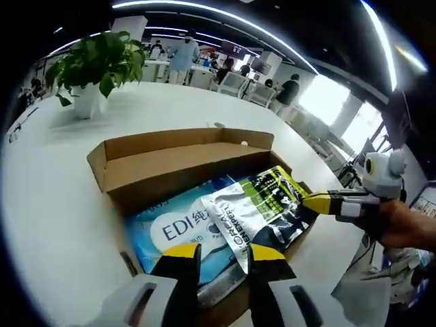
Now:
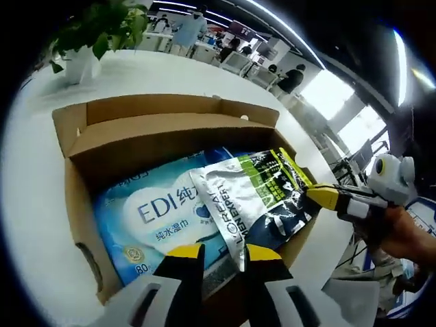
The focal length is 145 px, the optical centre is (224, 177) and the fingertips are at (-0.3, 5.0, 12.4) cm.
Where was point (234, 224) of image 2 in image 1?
[240, 237]
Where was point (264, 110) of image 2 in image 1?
[260, 135]
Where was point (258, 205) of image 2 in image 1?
[258, 220]
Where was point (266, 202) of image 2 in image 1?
[265, 216]
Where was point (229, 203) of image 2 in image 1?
[234, 220]
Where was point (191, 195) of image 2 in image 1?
[204, 217]
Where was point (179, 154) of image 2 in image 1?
[191, 184]
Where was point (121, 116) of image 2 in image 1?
[136, 152]
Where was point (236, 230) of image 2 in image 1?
[242, 242]
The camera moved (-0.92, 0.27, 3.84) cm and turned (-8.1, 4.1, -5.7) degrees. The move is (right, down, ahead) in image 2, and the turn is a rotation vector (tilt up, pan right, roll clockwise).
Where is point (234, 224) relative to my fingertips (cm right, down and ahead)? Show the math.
In image 1: (240, 237)
Lens distortion: small
With the camera's turn undone = (240, 237) rotated by (8.1, -4.1, 5.7) degrees = (224, 215)
Disparity in x = 224 − 234 = -10 px
Pixels from centre = 224 − 224 = 0 px
Depth = (focal length × move right − pixels from centre × move ahead) ÷ disparity = (145 × (-0.92) − 0 × 3.84) ÷ (-10) = (-133.4 − 0) ÷ (-10) = -133.4 ÷ (-10) = 13.3 cm
Right of the camera ≈ 1.0 cm
Down from the camera ≈ 4.5 cm
From the fingertips = (right, down, depth) − fingertips = (1.0, 4.5, 13.3) − (-0.3, 5.0, 12.4) = (1.3, -0.5, 0.9) cm
Between the fingers? maybe
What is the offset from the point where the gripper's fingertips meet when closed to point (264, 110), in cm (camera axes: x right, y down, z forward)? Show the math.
In image 1: (260, 135)
Lens distortion: small
With the camera's turn undone = (260, 135) rotated by (8.1, -4.1, 5.7) degrees = (256, 116)
Disparity in x = 256 − 264 = -8 px, too small to triangulate
Estimated depth ≈ 25.7 cm
Right of the camera ≈ 8.0 cm
Down from the camera ≈ -13.3 cm
From the fingertips = (right, down, depth) − fingertips = (8.0, -13.3, 25.7) − (-0.3, 5.0, 12.4) = (8.3, -18.3, 13.3) cm
Between the fingers? no
